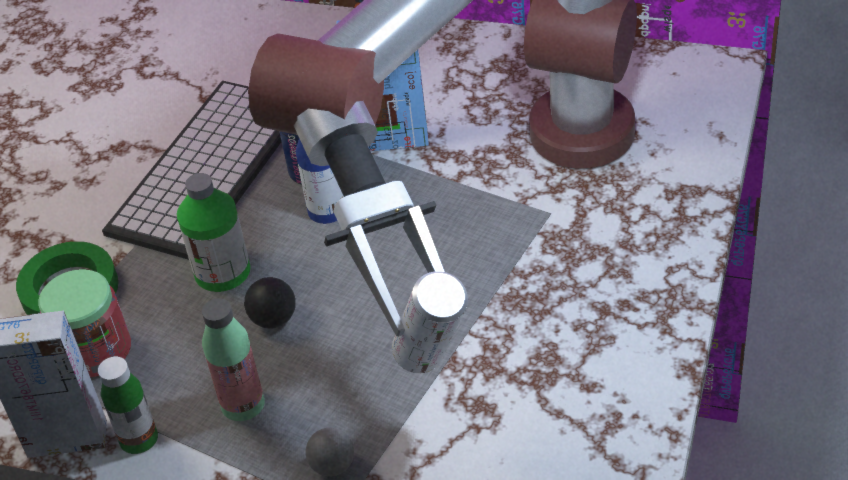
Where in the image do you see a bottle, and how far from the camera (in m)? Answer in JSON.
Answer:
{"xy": [126, 407], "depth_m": 1.523}

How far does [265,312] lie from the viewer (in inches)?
64.86

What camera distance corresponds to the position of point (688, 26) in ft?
6.448

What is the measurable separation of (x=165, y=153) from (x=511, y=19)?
0.513 meters

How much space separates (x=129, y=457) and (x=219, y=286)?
24.5cm

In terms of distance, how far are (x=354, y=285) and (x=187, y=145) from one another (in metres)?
0.333

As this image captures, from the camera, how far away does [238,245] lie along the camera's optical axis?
1.706 meters

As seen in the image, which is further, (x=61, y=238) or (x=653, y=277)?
(x=61, y=238)

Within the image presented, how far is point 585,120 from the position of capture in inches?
71.03

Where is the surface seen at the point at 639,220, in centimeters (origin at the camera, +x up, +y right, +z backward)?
(2.3, 25.6, -175.8)

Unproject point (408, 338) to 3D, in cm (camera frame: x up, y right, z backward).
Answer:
(-9.5, -1.5, -142.9)

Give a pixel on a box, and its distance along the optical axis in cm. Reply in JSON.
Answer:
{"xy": [48, 386], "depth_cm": 150.8}

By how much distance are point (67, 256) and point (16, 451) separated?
0.894 ft

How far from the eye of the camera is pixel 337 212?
147.5cm

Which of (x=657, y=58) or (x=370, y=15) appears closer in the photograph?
(x=370, y=15)

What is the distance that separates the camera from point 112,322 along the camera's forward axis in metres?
1.622

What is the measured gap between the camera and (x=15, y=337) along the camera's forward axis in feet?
4.804

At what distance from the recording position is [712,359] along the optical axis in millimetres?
2428

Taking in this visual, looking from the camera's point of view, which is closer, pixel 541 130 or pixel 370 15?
pixel 370 15
